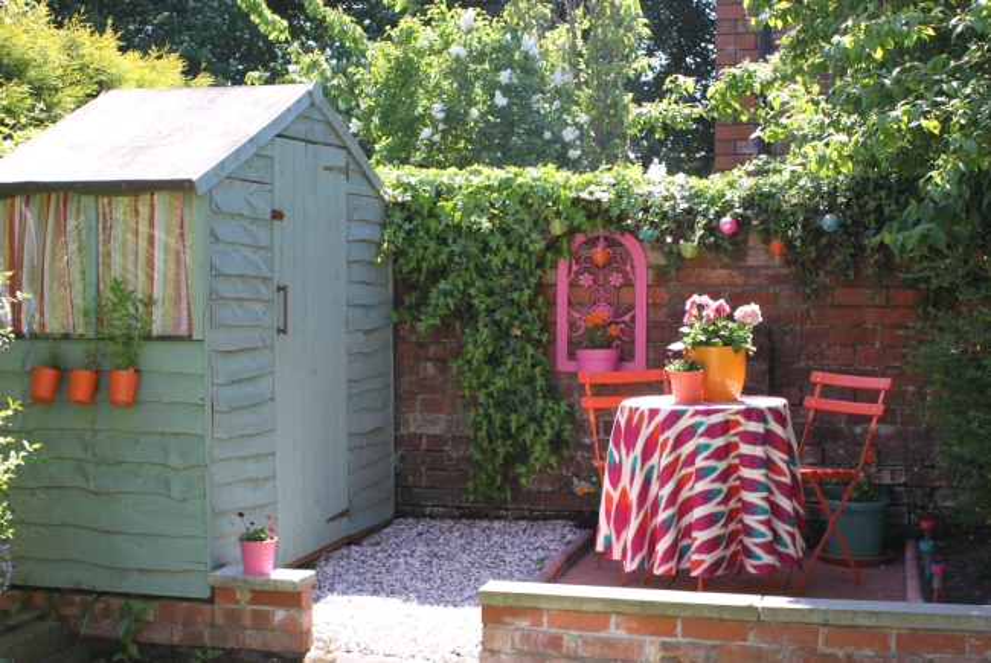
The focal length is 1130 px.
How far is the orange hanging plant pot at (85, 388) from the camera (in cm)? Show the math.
Edges: (83, 368), (83, 404)
Real span ≈ 14.7 cm
Span in the image = 404 - 368 = 36 px
Distance = focal length × real span / span in the image = 1130 × 14.7 / 36 = 461.4 cm
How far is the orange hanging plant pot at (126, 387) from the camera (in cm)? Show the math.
Edges: (124, 369), (124, 407)
Real span ≈ 15.1 cm
Span in the image = 407 - 369 = 38 px
Distance = focal length × real span / span in the image = 1130 × 15.1 / 38 = 449.0 cm
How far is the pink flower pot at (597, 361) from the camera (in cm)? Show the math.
Edges: (576, 360), (618, 359)
Real span ≈ 23.8 cm
Span in the image = √((618 - 576)² + (360 - 359)²) = 42 px
Distance = focal length × real span / span in the image = 1130 × 23.8 / 42 = 640.3 cm
